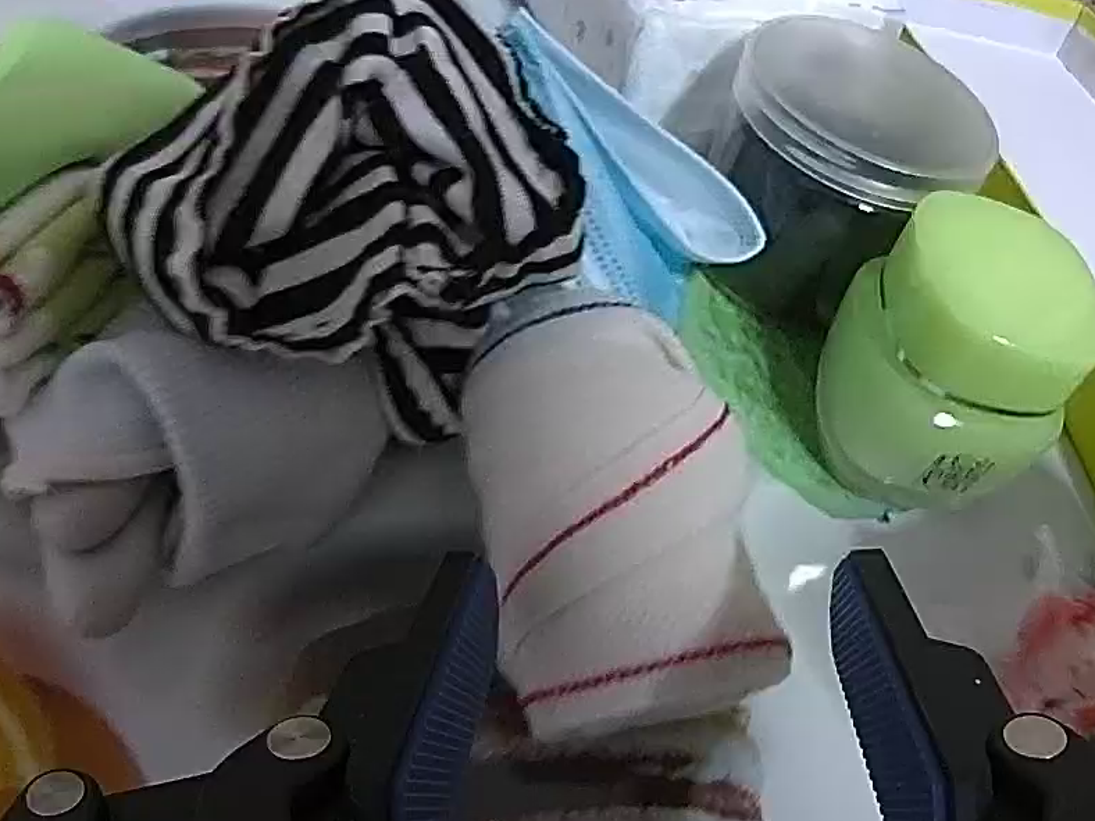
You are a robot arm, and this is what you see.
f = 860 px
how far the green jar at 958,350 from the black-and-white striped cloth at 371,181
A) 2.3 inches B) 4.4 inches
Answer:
B) 4.4 inches
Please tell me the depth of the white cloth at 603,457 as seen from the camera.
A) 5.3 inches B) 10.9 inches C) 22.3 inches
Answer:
A) 5.3 inches
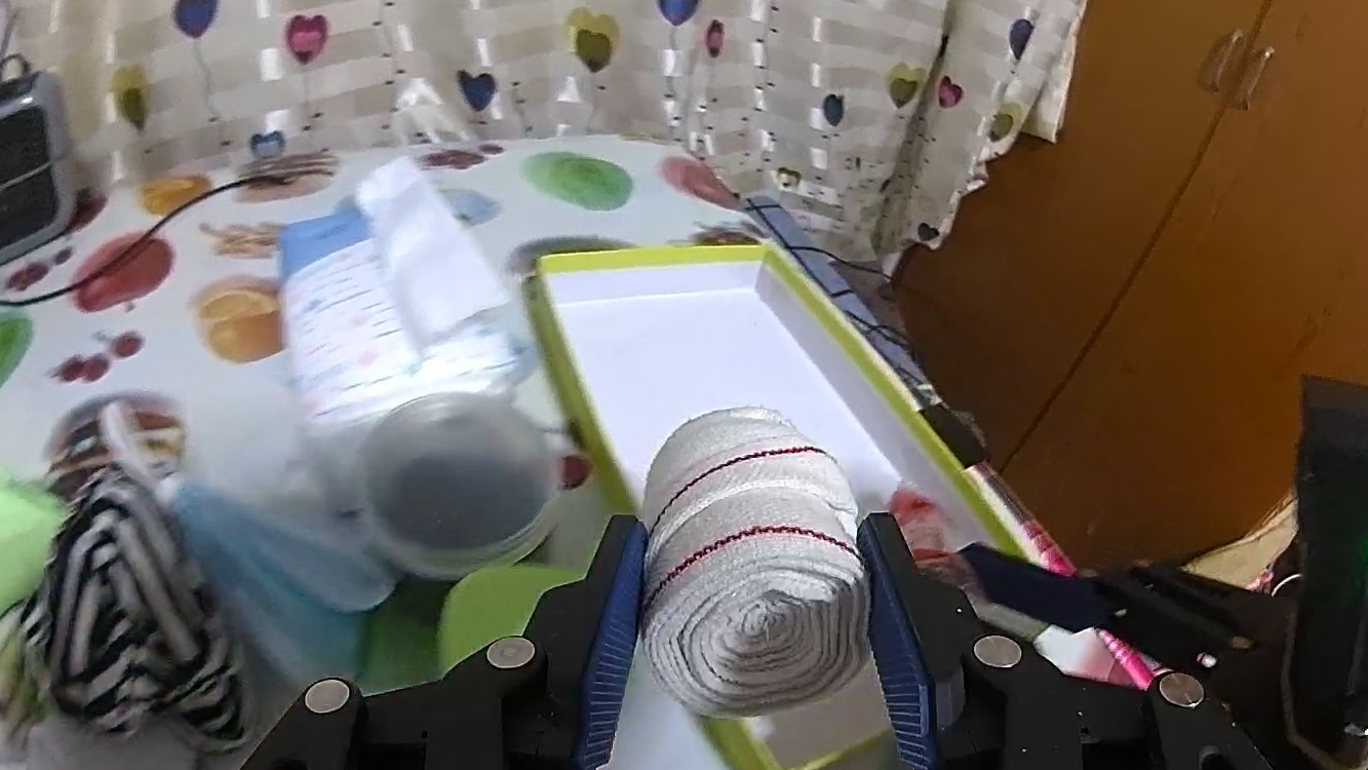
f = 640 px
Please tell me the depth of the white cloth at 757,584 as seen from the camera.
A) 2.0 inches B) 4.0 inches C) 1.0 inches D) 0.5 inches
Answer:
B) 4.0 inches
